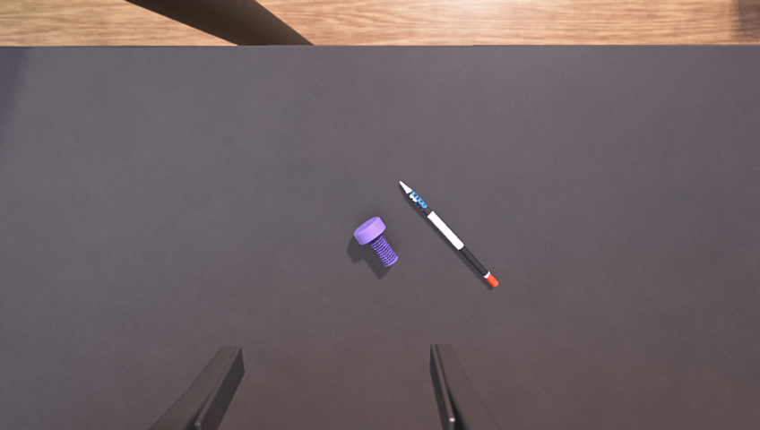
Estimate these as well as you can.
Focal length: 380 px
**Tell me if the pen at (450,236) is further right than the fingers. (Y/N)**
Y

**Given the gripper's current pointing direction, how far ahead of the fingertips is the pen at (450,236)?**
24.6 cm

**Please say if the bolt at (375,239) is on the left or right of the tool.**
right

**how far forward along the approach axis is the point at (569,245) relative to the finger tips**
24.4 cm

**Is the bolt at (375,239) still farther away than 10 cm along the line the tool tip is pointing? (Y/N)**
Y

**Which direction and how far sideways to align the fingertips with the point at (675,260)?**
31.4 cm to the right

